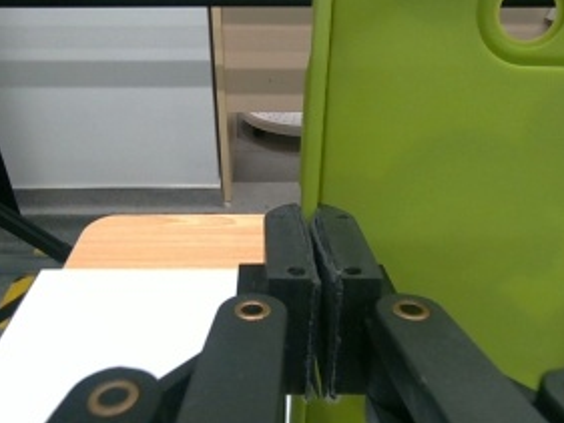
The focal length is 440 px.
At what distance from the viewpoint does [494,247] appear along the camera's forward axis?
160mm

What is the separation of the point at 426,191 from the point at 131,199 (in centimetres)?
140.1

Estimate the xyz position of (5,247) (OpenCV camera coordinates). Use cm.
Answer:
(-87.0, 11.3, 131.9)

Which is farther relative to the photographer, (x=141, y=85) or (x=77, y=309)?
(x=141, y=85)

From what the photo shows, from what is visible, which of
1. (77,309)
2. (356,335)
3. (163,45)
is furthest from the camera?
(163,45)

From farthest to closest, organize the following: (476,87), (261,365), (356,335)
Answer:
(476,87), (356,335), (261,365)

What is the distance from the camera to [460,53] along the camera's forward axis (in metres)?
0.138

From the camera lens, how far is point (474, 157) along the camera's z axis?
0.491ft

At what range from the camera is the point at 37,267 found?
4.146 feet

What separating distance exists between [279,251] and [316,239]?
0.043 feet

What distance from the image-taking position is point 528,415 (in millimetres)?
51

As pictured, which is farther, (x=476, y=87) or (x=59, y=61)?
(x=59, y=61)

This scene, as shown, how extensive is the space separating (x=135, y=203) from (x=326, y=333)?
57.02 inches

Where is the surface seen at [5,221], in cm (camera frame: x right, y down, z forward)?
(-74.6, 2.7, 113.3)

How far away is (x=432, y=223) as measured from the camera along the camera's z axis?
0.515 ft

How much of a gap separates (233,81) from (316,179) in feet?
4.074

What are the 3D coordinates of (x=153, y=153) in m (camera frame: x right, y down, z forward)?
(-0.409, -0.185, 1.367)

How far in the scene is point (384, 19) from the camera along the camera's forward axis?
13.3cm

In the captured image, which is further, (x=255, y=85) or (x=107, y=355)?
(x=255, y=85)

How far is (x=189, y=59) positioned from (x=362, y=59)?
117.4 cm

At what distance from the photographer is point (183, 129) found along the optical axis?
4.361 feet

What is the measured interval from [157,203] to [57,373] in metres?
1.264

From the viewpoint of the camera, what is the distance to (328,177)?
5.93 inches
